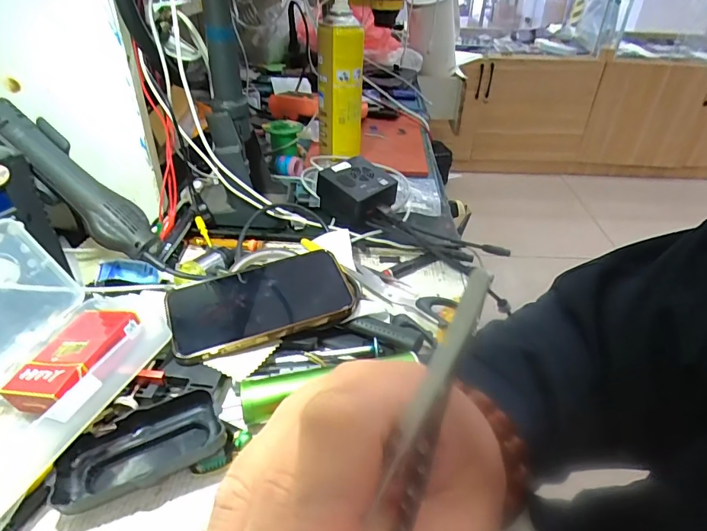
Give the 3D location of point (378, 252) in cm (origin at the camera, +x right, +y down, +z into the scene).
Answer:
(3.1, -1.7, 57.2)

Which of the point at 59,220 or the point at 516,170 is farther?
the point at 516,170

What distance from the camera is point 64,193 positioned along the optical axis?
42.5 cm

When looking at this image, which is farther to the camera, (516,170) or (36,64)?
(516,170)

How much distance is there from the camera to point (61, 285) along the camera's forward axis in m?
0.411

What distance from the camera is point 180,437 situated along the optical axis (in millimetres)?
338

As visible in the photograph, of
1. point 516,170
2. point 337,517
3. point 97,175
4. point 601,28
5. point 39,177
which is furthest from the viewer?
point 516,170

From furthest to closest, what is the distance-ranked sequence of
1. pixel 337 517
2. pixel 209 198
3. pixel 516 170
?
1. pixel 516 170
2. pixel 209 198
3. pixel 337 517

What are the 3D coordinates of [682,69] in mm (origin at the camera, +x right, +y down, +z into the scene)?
(1557, -926, 2178)

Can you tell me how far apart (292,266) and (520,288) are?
1.749 meters

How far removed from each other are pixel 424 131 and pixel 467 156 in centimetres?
186.1

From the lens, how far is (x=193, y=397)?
344 millimetres

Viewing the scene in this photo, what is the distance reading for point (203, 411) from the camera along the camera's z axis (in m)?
0.344

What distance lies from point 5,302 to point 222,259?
0.631 ft

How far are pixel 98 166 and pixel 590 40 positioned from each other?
100.67 inches

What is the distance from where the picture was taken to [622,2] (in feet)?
6.911

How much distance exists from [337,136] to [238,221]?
22.4 cm

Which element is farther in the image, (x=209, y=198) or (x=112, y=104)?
(x=209, y=198)

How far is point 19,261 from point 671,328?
0.501 metres

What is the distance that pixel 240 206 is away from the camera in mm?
568

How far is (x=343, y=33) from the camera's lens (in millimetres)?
616

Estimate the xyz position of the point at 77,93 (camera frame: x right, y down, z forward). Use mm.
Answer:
(-283, -176, 471)

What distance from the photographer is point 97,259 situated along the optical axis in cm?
52.1
